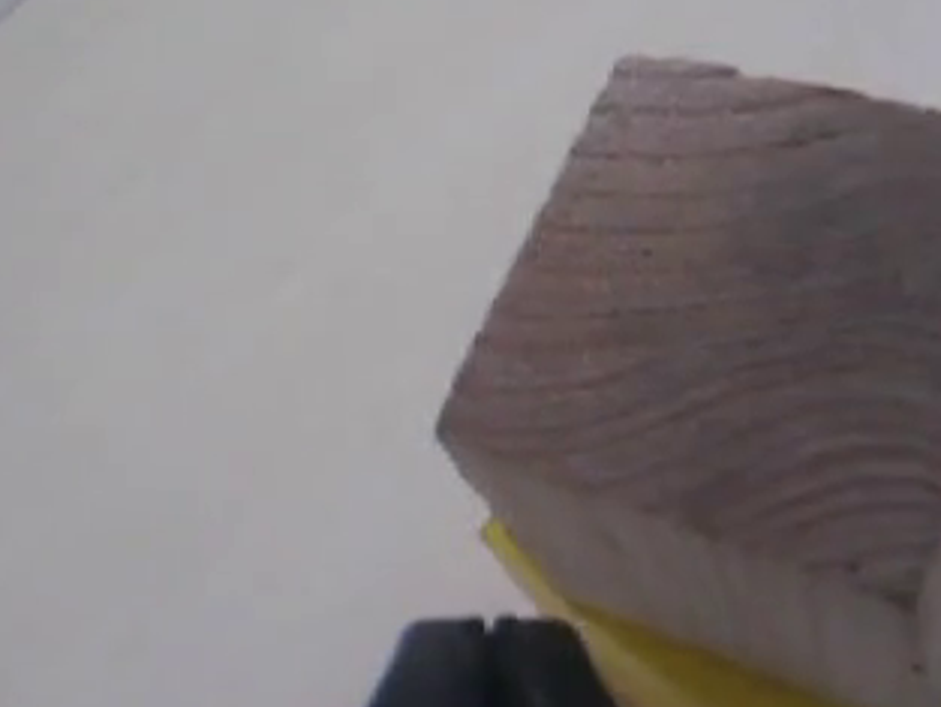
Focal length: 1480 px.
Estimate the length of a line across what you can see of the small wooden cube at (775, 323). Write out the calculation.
True span ≈ 6.4 cm
Endpoints: (670, 633), (854, 95)
Span in pixels = √((854 - 670)² + (633 - 95)²) = 569 px
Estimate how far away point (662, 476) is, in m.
0.14
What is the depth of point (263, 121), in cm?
43.6
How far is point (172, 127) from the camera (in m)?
0.45
